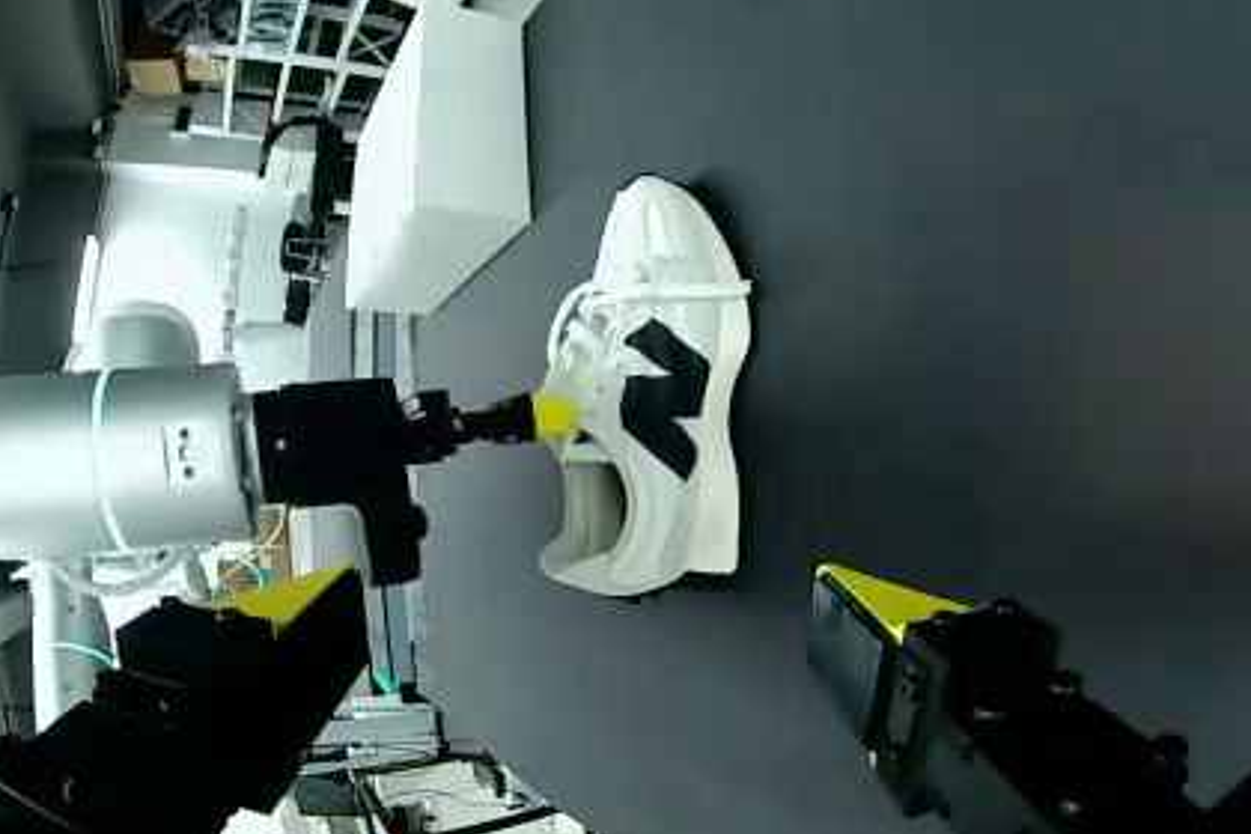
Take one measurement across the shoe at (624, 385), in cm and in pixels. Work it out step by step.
Physical size ≈ 12.0 cm
Endpoints: (546, 381), (731, 391)
Size in pixels = √((731 - 546)² + (391 - 381)²) = 185 px
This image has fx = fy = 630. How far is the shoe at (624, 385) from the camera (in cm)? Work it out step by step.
Distance = focal length × physical size / size in pixels = 630 × 12.0 / 185 = 40.9 cm
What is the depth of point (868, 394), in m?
0.323
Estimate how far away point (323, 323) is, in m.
2.170
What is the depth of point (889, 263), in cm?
31.5
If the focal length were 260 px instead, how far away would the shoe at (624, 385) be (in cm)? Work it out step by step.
Distance = focal length × physical size / size in pixels = 260 × 12.0 / 185 = 16.9 cm
